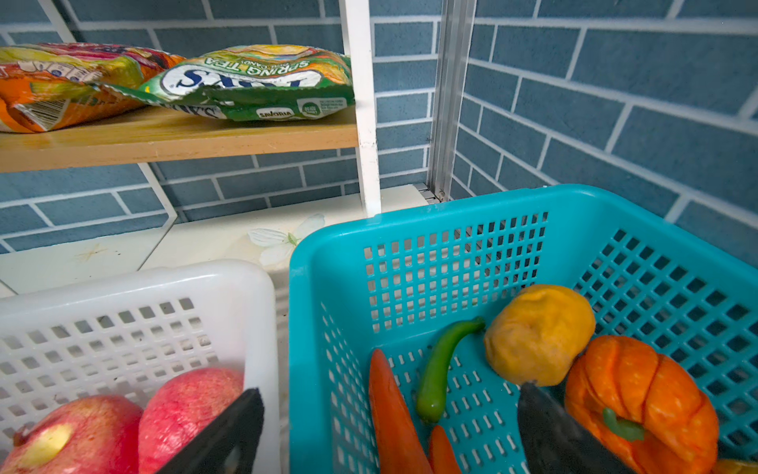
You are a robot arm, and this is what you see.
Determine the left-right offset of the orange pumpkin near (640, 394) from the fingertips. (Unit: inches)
5.6 inches to the right to line up with the orange pumpkin near (640, 394).
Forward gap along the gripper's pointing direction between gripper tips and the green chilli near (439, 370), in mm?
That'd be 79 millimeters.
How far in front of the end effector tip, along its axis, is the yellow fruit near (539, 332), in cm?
7.7 centimeters along the approach axis.
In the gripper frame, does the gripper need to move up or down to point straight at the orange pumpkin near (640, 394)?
In gripper coordinates, the vertical direction toward the orange pumpkin near (640, 394) is down.
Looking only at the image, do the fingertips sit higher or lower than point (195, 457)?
In the image, the fingertips appear higher than point (195, 457).
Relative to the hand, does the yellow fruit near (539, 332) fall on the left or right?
For the yellow fruit near (539, 332), it's right.
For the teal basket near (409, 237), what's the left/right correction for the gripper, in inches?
Should be 0.8 inches to the right.
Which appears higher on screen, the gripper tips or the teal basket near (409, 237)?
In the picture, the teal basket near (409, 237) appears higher than the gripper tips.
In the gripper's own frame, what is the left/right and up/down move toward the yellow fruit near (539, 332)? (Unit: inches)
To line the gripper up with the yellow fruit near (539, 332) in its own frame, it should move 4.3 inches to the right and 1.8 inches down.
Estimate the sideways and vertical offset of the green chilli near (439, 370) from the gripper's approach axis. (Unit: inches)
In gripper coordinates, pointing the fingers straight at the green chilli near (439, 370) calls for a shift of 1.7 inches to the right and 3.2 inches down.
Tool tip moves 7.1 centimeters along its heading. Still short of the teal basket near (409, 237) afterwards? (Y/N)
Y
